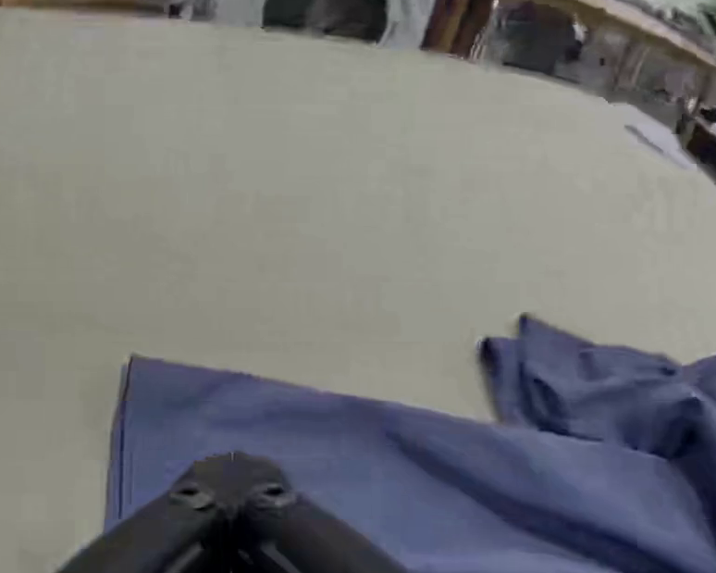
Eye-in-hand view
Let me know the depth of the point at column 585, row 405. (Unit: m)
The point at column 585, row 405 sits about 0.349 m away.
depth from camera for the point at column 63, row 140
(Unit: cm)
Depth: 38.4 cm.
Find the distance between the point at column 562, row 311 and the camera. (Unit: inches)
I'd estimate 17.2 in.
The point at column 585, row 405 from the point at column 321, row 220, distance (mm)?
242 mm or so.
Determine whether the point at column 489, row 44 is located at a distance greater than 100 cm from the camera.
Yes.
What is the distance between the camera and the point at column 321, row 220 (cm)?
41.7 cm.
